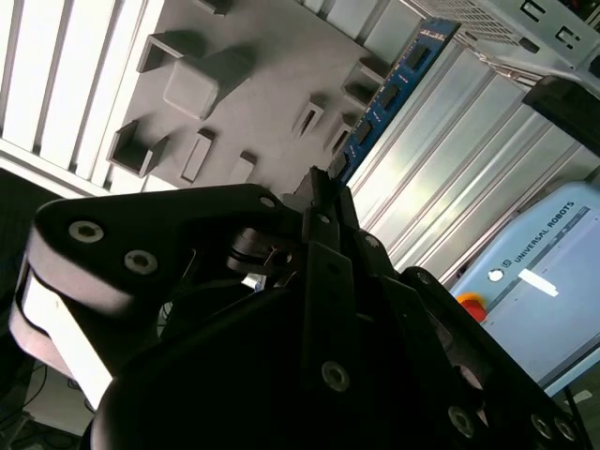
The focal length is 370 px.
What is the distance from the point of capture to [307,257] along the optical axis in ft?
0.31

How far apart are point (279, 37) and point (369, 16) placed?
3.14 inches

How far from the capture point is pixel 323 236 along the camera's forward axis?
0.11 metres

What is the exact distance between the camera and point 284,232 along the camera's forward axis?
0.373 ft

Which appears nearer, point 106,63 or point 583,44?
point 583,44

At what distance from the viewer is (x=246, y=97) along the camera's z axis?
350mm

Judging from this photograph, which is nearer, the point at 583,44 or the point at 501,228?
the point at 583,44

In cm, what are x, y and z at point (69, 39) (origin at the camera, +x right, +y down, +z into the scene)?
(-21.1, -16.9, 33.8)

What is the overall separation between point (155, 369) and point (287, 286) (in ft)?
0.13

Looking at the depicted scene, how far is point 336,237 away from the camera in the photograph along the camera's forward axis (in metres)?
0.11

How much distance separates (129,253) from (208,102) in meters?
0.17

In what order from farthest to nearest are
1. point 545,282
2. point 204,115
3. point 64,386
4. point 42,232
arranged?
point 64,386 → point 545,282 → point 204,115 → point 42,232

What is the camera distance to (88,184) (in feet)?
1.36

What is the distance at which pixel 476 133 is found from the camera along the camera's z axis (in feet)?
1.19

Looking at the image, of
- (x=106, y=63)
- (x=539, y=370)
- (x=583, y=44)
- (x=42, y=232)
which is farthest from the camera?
(x=539, y=370)

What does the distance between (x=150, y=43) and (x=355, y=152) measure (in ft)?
0.77

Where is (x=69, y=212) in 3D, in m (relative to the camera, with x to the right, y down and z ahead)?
(-0.047, -0.002, 0.076)

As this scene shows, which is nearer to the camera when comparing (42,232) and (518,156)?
(42,232)

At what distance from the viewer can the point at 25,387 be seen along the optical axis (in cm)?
176.9

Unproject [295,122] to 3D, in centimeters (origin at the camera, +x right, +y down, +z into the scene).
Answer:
(-0.3, -9.7, 35.9)

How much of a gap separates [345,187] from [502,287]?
342 millimetres

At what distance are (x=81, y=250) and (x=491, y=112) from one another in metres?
0.38

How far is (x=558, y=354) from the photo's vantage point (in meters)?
0.48
